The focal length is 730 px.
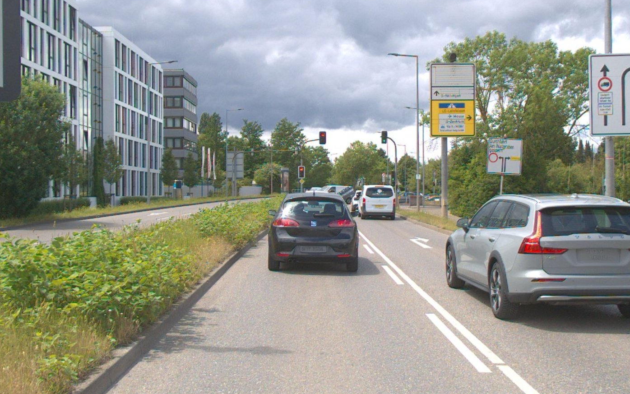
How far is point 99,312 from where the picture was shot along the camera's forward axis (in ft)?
21.5

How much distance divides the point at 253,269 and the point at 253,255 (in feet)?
9.87

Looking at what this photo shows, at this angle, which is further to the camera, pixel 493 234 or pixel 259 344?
pixel 493 234

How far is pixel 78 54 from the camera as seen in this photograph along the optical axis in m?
70.1

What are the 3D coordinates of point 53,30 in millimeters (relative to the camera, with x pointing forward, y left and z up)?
(63656, 22758, 13816)

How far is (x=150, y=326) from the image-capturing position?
729 cm

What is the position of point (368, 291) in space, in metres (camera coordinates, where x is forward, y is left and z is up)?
(11.23, -0.83, -1.39)

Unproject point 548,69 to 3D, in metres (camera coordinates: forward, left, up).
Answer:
(54.45, -17.52, 9.12)

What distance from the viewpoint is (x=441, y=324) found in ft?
27.6

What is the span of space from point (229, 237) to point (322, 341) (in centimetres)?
934

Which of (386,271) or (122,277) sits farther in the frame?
(386,271)

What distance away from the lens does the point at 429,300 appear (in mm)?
10334

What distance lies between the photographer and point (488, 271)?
379 inches

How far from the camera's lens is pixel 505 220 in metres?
9.67

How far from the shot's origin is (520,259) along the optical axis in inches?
330

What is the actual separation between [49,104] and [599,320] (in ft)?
84.9

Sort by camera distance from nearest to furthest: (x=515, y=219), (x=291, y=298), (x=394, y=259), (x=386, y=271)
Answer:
(x=515, y=219) → (x=291, y=298) → (x=386, y=271) → (x=394, y=259)

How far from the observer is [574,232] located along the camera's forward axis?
9.61 m

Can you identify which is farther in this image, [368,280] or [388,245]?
[388,245]

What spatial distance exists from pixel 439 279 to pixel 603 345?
5.53 m

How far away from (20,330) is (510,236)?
569cm

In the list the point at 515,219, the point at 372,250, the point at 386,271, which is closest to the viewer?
the point at 515,219

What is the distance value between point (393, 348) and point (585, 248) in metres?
2.40
